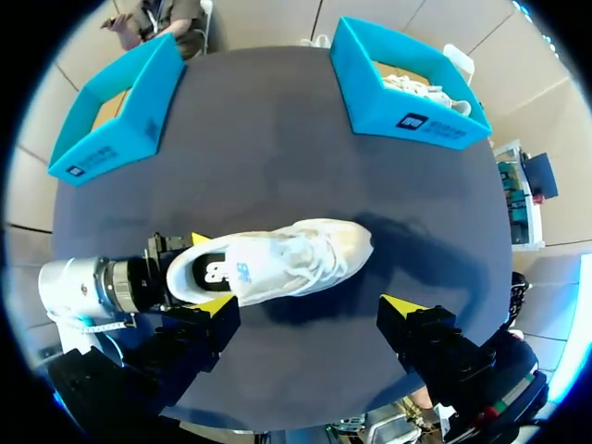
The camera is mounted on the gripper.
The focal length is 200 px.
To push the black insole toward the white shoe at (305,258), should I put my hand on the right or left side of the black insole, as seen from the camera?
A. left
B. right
A
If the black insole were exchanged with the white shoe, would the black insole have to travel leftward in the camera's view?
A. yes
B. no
B
